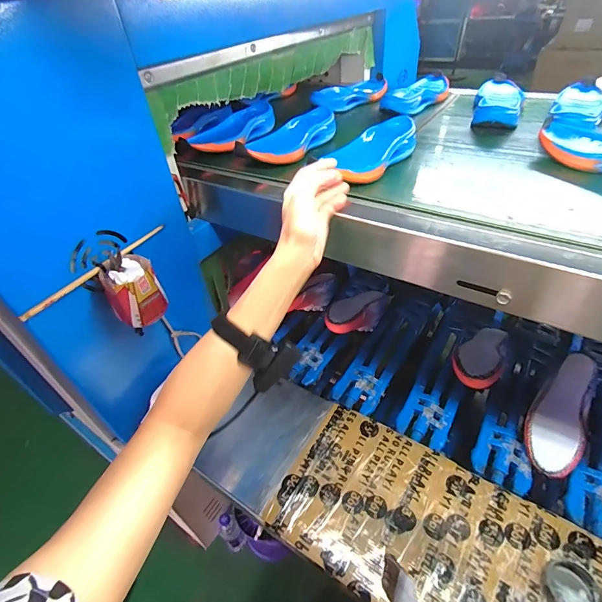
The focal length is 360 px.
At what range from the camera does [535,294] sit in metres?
0.702

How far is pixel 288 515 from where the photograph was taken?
1.829 ft

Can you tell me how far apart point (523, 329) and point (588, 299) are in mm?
150

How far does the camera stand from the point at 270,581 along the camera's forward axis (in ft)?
3.550

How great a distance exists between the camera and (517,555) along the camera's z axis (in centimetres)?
49.5

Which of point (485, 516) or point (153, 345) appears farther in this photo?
point (153, 345)

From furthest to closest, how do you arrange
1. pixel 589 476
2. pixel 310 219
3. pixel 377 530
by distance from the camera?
pixel 589 476 > pixel 377 530 > pixel 310 219

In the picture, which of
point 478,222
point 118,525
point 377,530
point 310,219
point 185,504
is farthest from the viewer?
point 185,504

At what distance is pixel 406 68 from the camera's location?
3.591ft

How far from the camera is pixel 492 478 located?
1.980ft

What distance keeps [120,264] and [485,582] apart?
66.2 cm

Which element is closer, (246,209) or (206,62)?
(206,62)

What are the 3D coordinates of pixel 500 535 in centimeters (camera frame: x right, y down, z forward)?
(28.6, 33.6, 51.4)

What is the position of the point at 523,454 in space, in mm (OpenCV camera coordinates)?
(389, 269, 628)

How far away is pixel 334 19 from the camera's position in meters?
0.819

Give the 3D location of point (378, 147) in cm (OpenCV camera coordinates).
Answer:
(13.5, -26.8, 62.6)

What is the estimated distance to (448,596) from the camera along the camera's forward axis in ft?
1.540

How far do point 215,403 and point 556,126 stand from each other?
0.686 metres

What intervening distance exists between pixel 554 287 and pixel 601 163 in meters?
0.249

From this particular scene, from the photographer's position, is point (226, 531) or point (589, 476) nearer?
point (589, 476)

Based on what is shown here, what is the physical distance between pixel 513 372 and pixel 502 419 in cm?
11.6

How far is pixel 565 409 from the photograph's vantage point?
2.033ft

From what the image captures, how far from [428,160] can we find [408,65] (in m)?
0.697
